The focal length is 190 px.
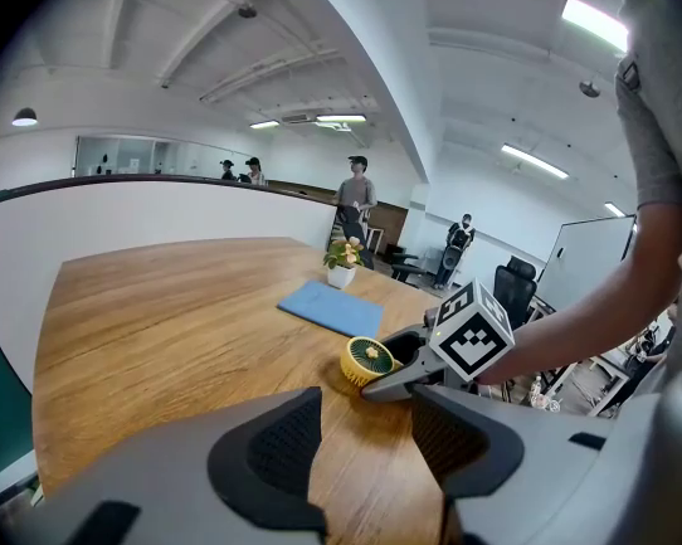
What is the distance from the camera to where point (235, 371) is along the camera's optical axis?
0.222 m

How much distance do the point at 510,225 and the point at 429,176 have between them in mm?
2088

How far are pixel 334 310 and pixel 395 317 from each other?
0.175 metres

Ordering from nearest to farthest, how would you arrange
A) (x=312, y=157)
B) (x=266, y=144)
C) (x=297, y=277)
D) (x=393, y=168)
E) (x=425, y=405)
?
(x=425, y=405) → (x=297, y=277) → (x=393, y=168) → (x=312, y=157) → (x=266, y=144)

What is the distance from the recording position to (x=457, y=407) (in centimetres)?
6.5

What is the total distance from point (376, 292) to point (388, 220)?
13.964ft

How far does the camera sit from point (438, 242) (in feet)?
13.150

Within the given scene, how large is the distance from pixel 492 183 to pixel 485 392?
4.853 m

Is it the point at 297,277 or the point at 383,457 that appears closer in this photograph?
the point at 383,457

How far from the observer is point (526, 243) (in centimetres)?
305.6

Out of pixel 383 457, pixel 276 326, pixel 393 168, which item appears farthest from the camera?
pixel 393 168

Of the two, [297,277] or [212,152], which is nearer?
[297,277]

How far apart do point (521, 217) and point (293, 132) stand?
6559 millimetres

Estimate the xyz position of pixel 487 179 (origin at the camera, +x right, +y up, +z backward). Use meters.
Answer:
(3.128, 2.154, -3.294)

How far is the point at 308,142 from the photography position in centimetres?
509.7

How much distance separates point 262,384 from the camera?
0.215 m

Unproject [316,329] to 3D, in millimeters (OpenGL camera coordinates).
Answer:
(-48, -108, -355)

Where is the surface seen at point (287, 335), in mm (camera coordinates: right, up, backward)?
(-95, -108, -320)

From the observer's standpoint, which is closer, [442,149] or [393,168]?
[442,149]

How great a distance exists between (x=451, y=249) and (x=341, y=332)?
3838mm

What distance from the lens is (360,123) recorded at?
3903 mm

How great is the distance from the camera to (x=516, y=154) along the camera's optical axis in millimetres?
2125

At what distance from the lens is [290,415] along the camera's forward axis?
74 mm
